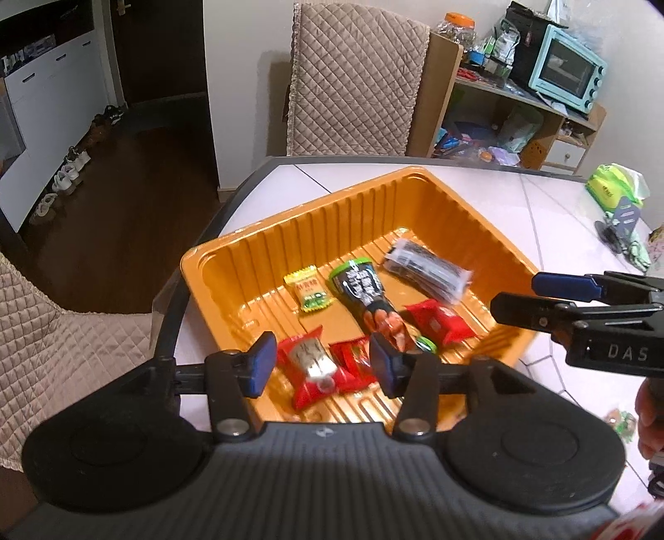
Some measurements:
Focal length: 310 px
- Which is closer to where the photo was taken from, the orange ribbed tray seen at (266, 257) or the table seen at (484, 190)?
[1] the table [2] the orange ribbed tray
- [2] the orange ribbed tray
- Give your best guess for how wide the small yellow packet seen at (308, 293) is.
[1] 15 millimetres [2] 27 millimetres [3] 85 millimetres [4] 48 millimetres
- [2] 27 millimetres
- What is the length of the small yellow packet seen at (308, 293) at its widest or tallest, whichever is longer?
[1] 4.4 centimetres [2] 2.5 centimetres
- [1] 4.4 centimetres
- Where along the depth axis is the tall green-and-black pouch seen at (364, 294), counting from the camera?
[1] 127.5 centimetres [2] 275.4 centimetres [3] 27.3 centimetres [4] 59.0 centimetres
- [3] 27.3 centimetres
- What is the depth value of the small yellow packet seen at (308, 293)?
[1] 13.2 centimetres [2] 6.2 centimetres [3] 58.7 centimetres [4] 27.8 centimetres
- [4] 27.8 centimetres
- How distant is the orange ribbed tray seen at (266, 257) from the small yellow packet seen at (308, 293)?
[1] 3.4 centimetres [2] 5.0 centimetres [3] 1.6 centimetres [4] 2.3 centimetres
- [2] 5.0 centimetres
